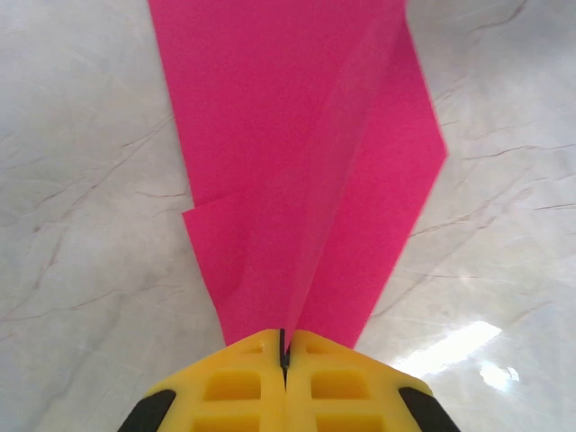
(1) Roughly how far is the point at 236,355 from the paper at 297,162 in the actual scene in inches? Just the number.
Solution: 2.8
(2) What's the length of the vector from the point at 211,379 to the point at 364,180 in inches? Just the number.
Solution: 3.4
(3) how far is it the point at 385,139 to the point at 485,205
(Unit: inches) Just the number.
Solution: 1.8
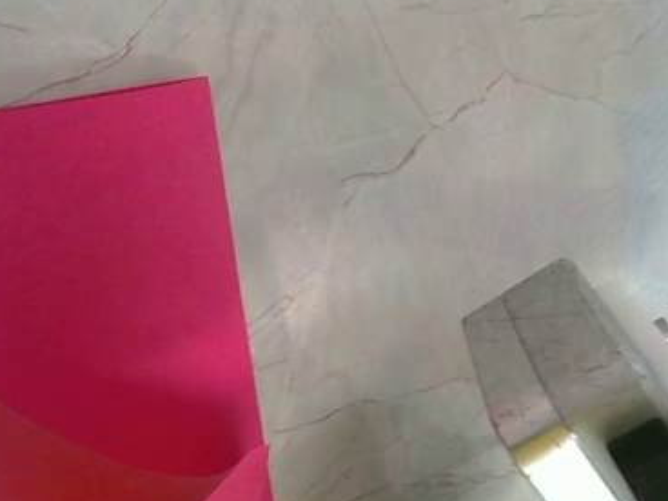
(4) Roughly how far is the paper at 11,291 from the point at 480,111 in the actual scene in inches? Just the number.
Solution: 4.9
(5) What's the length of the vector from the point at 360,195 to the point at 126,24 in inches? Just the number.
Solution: 2.4
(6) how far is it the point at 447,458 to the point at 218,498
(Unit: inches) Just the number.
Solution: 3.2
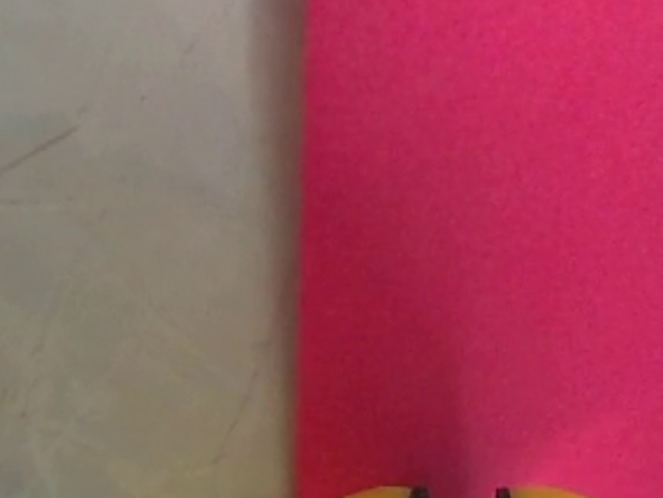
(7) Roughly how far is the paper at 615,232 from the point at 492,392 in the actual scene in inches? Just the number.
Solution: 0.9
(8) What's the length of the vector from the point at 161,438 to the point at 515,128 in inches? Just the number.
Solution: 1.6
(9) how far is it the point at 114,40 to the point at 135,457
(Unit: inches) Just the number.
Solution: 1.3
